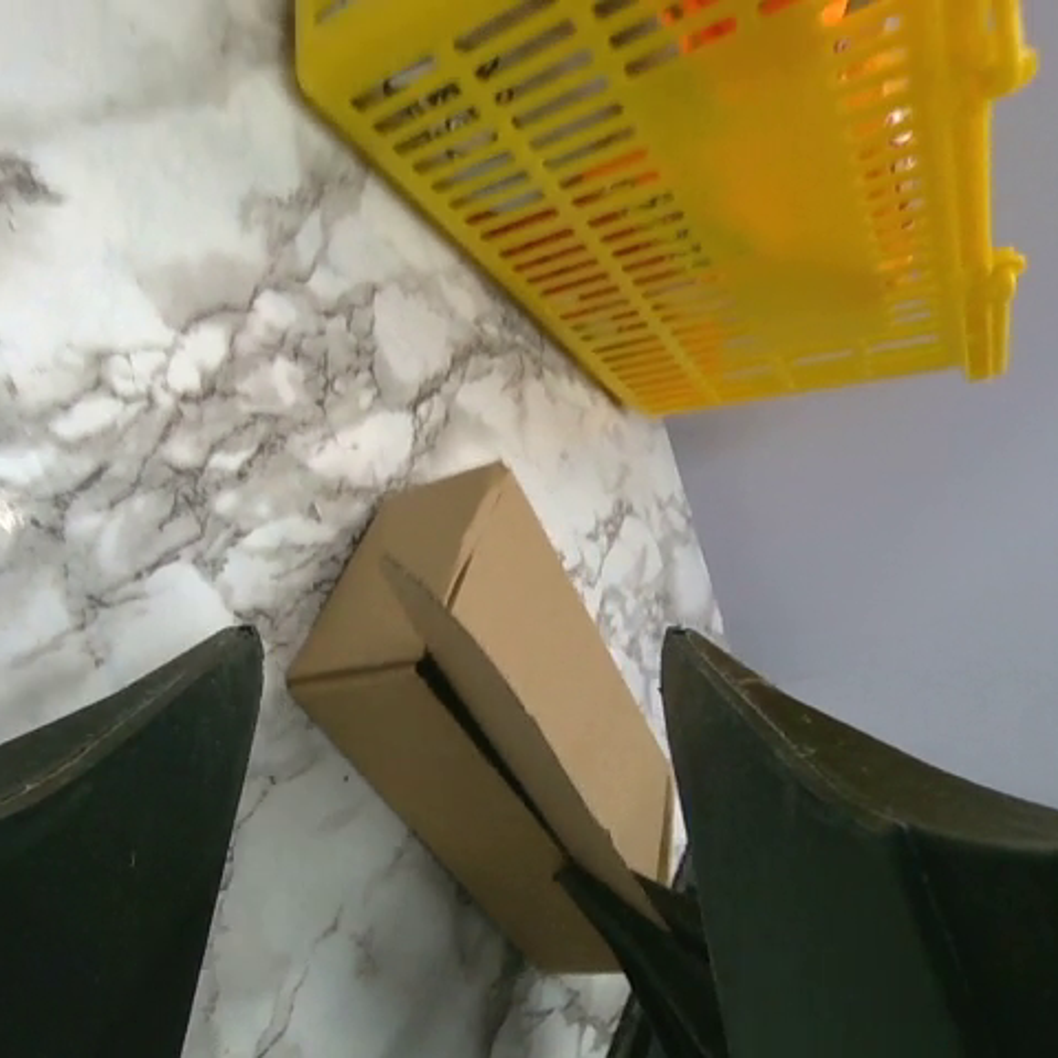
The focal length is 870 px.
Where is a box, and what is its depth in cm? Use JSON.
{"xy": [452, 666], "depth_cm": 23.4}
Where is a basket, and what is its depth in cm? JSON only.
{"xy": [726, 192], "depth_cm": 38.6}
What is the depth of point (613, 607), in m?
0.527
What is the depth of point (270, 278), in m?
0.298
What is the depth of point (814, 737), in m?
0.094
